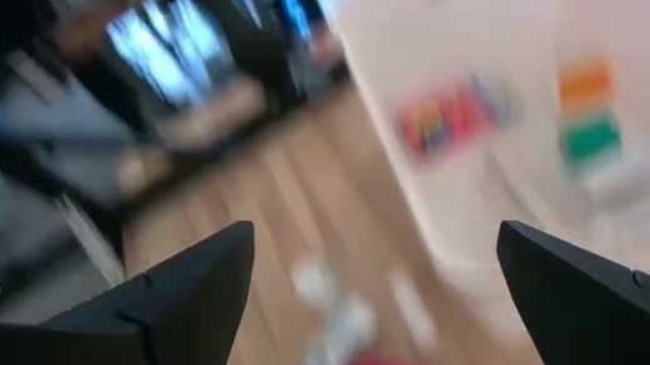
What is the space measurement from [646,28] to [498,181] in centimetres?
20.5

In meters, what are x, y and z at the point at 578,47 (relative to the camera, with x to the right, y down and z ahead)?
(0.313, -0.167, 0.478)

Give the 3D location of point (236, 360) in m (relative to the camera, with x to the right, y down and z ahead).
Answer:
(-0.104, 0.211, 0.490)

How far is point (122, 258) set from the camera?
66.7 centimetres

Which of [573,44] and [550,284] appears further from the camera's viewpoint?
[573,44]

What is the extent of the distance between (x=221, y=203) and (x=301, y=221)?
15.4cm

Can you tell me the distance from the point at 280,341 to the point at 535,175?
34.9 centimetres

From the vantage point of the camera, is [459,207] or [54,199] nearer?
[459,207]

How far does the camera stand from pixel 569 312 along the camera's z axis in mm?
77

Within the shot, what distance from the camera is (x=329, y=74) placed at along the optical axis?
0.68m

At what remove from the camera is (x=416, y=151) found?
1.641 ft

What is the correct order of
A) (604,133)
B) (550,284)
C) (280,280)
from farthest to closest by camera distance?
(280,280) > (604,133) > (550,284)

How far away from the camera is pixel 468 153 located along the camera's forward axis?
1.596 feet

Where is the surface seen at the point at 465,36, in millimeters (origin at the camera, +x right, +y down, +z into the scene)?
(176, -182, 494)

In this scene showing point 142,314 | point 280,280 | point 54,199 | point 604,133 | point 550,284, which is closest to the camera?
point 142,314

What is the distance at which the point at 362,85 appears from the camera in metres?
0.34

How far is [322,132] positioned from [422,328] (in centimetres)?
33.7

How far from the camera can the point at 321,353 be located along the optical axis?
0.41 meters

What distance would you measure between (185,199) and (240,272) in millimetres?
627

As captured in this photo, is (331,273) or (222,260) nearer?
(222,260)

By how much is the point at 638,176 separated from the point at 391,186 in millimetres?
272

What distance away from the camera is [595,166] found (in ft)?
1.35

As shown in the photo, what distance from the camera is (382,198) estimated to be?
1.741ft
